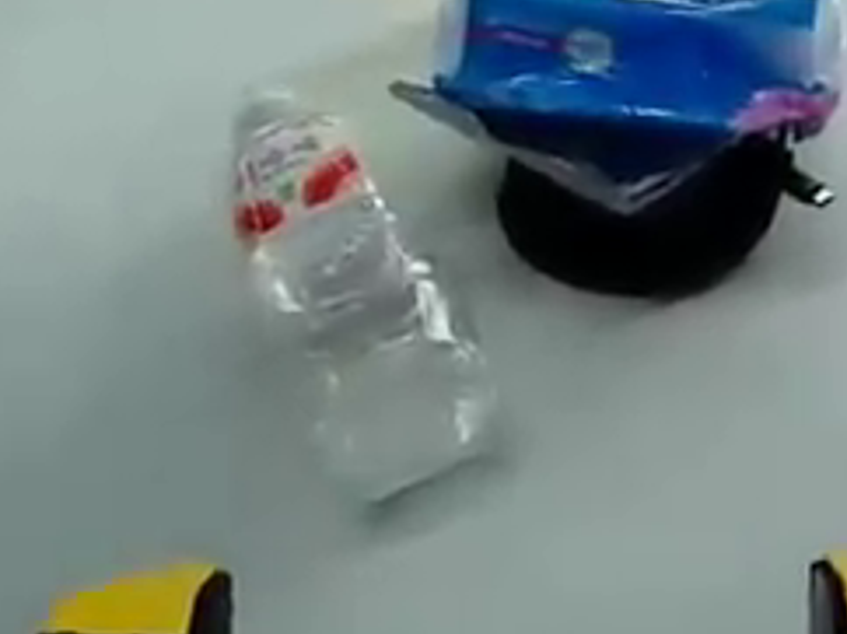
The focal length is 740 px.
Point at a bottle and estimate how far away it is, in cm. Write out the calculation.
Pixel: (407, 404)
Opposite edges: (269, 318), (418, 256)
Apparent size = √((418 - 269)² + (318 - 256)²) = 161 px
Physical size ≈ 4.6 cm
Distance = focal length × physical size / apparent size = 740 × 4.6 / 161 = 21.1 cm
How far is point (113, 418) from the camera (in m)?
0.231
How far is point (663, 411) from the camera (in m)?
0.212
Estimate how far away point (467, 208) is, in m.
0.289
